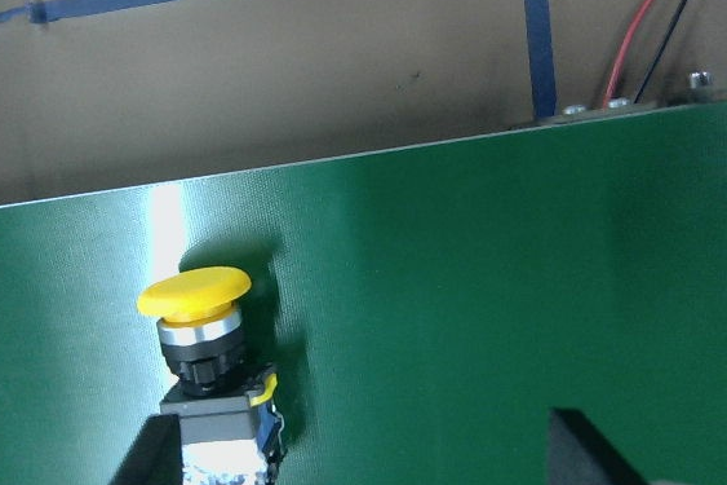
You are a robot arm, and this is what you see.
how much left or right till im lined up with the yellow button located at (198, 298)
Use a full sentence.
Taken left-right from the claw, the yellow button located at (198, 298) is located 0.052 m left.
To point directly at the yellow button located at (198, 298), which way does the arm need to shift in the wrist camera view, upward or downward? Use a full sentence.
In this camera frame, the fingers aim at the yellow button located at (198, 298) once they move up.
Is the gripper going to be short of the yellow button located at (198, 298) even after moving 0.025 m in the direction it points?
Yep.
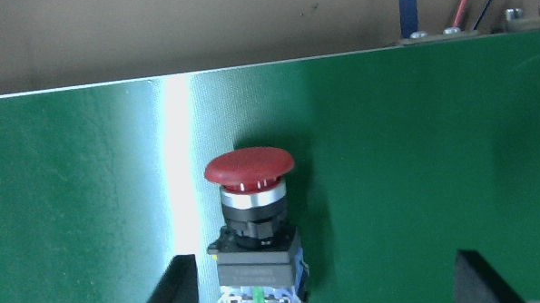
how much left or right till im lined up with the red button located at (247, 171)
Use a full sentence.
Taken left-right from the claw, the red button located at (247, 171) is located 0.031 m left.
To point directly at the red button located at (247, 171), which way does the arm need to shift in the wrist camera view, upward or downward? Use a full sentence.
In this camera frame, the fingers aim at the red button located at (247, 171) once they move up.
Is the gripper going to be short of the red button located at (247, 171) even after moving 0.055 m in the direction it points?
Nope.
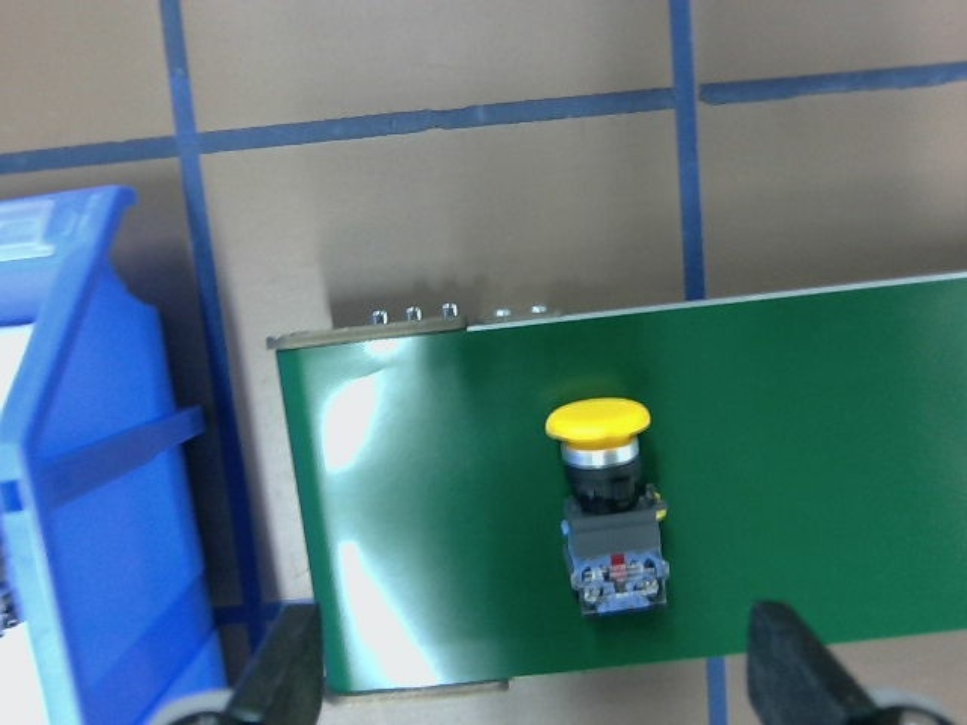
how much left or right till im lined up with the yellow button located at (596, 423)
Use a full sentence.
Taken left-right from the claw, the yellow button located at (596, 423) is located 0.029 m right.
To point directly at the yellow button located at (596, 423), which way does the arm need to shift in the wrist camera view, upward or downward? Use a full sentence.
In this camera frame, the fingers aim at the yellow button located at (596, 423) once they move up.
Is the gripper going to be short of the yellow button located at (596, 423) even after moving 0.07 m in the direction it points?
Yep.
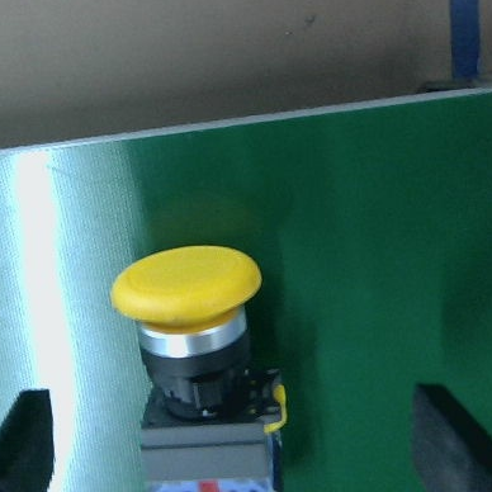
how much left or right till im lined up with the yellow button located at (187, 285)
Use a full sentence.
Taken left-right from the claw, the yellow button located at (187, 285) is located 0.011 m left.
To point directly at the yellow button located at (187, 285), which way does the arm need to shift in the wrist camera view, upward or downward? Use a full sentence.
In this camera frame, the fingers aim at the yellow button located at (187, 285) once they move up.
